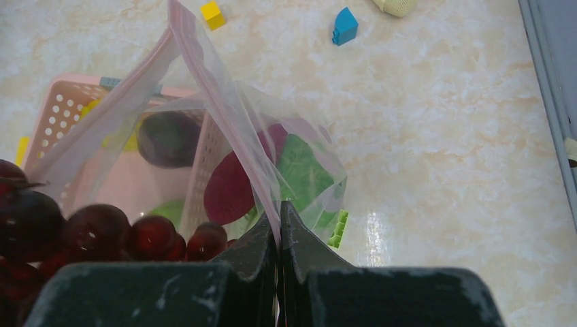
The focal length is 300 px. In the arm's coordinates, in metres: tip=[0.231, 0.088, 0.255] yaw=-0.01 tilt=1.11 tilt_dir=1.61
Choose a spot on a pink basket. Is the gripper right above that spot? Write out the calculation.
Pink basket: at (75, 88)
Spot straight below the gripper: (301, 226)
Gap right in the picture ~ -0.284 m
Gap up in the picture ~ 0.168 m
Picture right, in the arm's axes = (cos(yaw), sin(yaw)) = (cos(-0.01), sin(-0.01)) = (1.000, -0.010)
Picture up, in the arm's axes = (-sin(yaw), cos(yaw)) = (0.010, 1.000)
Move = gap right * picture right + gap up * picture up = -0.284 * (1.000, -0.010) + 0.168 * (0.010, 1.000) = (-0.282, 0.171) m
Goal = tip + move = (0.231, 0.088) + (-0.282, 0.171) = (-0.051, 0.259) m
Length of the move = sqrt((-0.282)**2 + 0.171**2) = 0.330 m
Lined up (within 0.02 m)? 0.330 >= 0.02, so no
